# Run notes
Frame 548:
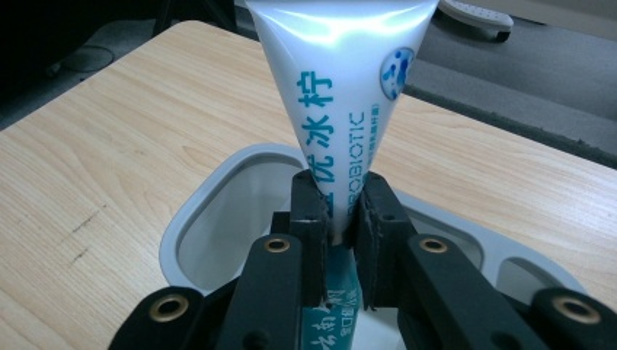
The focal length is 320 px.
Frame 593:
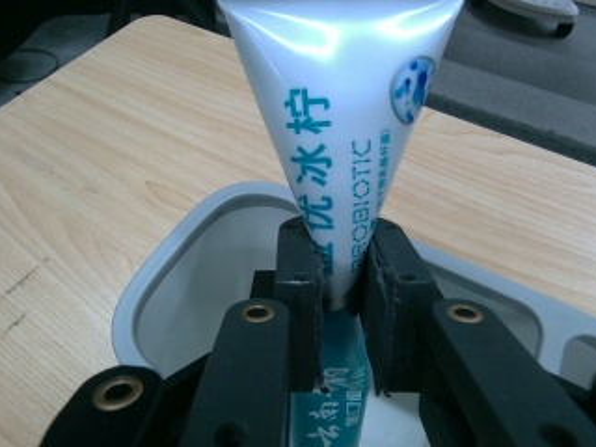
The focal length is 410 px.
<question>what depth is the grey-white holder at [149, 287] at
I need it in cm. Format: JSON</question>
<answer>{"result_cm": 12.3}</answer>
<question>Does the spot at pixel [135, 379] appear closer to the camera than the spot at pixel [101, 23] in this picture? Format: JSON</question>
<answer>{"result": true}</answer>
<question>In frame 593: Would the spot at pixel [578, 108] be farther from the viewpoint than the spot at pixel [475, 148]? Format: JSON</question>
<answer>{"result": true}</answer>
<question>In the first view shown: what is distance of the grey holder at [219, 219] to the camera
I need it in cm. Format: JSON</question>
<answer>{"result_cm": 14.9}</answer>
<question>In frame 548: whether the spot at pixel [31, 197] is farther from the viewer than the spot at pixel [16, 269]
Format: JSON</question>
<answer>{"result": true}</answer>
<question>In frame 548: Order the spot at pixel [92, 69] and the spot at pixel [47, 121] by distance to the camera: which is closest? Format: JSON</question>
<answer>{"result": "spot at pixel [47, 121]"}</answer>
